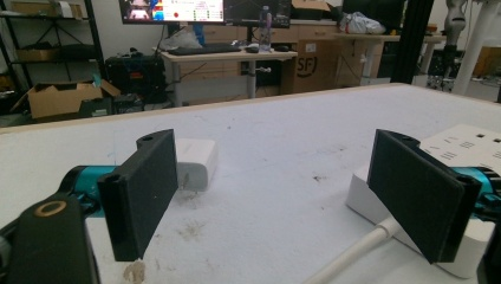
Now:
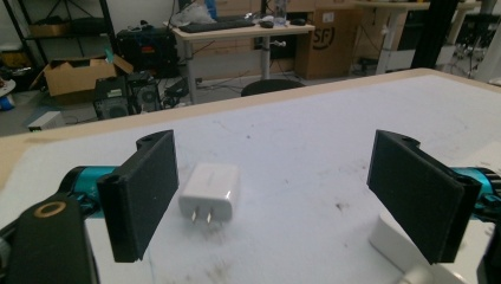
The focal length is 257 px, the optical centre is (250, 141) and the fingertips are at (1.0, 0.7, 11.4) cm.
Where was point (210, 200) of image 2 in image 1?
[186, 164]
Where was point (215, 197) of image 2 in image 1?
[191, 161]
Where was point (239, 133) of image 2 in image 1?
[220, 124]
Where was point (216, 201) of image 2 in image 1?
[192, 165]
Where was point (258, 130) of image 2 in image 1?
[239, 123]
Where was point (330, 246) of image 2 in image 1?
[306, 209]
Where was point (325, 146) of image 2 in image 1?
[305, 134]
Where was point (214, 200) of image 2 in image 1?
[189, 164]
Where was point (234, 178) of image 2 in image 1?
[211, 148]
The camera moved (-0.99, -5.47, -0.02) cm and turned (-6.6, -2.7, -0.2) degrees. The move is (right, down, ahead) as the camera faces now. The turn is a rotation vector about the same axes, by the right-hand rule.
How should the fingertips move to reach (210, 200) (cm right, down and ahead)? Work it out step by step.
Match in image 1: (186, 164)
Lens distortion: small
With the camera's turn undone = (186, 164) rotated by (6.6, 2.7, 0.2) degrees = (199, 134)
Disparity in y = 134 - 200 = -66 px
Pixels from centre = 134 - 141 = -7 px
Depth = (focal length × move down - pixels from centre × move ahead) / disparity = (257 × (-5.47) - (-7) × (-0.02)) / (-66) = (-1405.79 - 0.14) / (-66) = -1405.93 / (-66) = 21.3 cm
Right of the camera = (x - centre x) × depth / focal length = (210 - 250) × 21.3 / 257 = -3.3 cm
Down from the camera = (y - centre y) × depth / focal length = (200 - 141) × 21.3 / 257 = 4.9 cm
From the fingertips = (right, down, depth) - fingertips = (-3.3, 4.9, 21.3) - (1.0, 0.7, 11.4) = (-4.3, 4.2, 9.9) cm
Between the fingers? no
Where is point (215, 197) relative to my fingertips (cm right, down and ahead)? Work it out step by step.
Match in image 1: (191, 161)
Lens distortion: small
With the camera's turn undone = (191, 161) rotated by (6.6, 2.7, 0.2) degrees = (204, 131)
Disparity in y = 131 - 197 = -66 px
Pixels from centre = 131 - 141 = -10 px
Depth = (focal length × move down - pixels from centre × move ahead) / disparity = (257 × (-5.47) - (-10) × (-0.02)) / (-66) = (-1405.79 - 0.2) / (-66) = -1405.99 / (-66) = 21.3 cm
Right of the camera = (x - centre x) × depth / focal length = (215 - 250) × 21.3 / 257 = -2.9 cm
Down from the camera = (y - centre y) × depth / focal length = (197 - 141) × 21.3 / 257 = 4.6 cm
From the fingertips = (right, down, depth) - fingertips = (-2.9, 4.6, 21.3) - (1.0, 0.7, 11.4) = (-3.9, 3.9, 9.9) cm
Between the fingers? no
